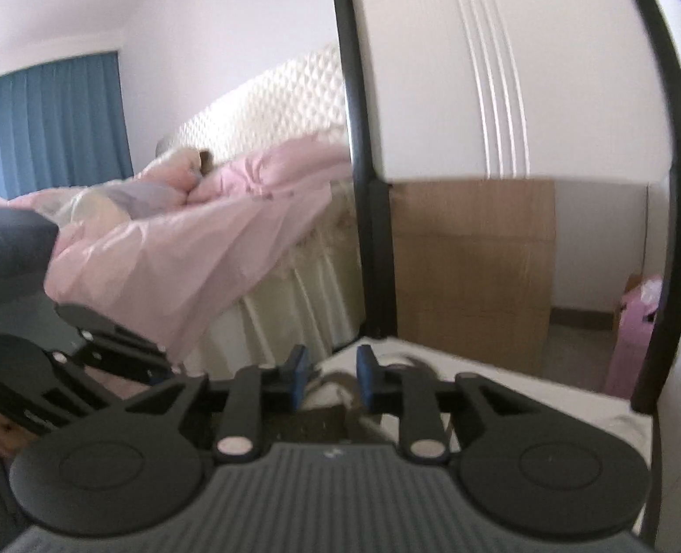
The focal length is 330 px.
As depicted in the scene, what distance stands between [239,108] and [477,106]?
1.377 meters

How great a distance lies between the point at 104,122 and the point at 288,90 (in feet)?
8.443

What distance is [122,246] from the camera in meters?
0.469

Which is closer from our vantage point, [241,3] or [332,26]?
[332,26]

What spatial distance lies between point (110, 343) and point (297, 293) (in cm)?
56.0

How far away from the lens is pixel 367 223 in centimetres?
35.7

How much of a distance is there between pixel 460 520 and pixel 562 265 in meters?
1.102

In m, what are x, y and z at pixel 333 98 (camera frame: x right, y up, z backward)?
(-0.022, 0.613, -1.008)

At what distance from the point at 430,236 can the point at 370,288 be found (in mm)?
351

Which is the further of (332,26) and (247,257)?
(332,26)

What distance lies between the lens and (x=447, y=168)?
27.9cm

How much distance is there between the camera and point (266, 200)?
2.251ft

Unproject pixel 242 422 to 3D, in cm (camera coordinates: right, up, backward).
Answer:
(-2.1, -3.1, -6.3)

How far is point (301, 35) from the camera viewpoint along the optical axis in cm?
111.3

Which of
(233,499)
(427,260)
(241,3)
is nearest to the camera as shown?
(233,499)

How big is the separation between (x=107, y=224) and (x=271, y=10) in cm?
124.0

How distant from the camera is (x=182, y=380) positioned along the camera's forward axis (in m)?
0.081

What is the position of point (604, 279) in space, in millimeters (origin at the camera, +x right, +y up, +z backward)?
(853, -11, -800)

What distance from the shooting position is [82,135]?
7.220 feet

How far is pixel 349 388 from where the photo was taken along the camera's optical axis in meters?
0.203

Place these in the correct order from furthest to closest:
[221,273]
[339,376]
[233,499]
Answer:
[221,273] > [339,376] > [233,499]

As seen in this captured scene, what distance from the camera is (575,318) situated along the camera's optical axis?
0.886 meters

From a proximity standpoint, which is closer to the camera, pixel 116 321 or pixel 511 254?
pixel 116 321
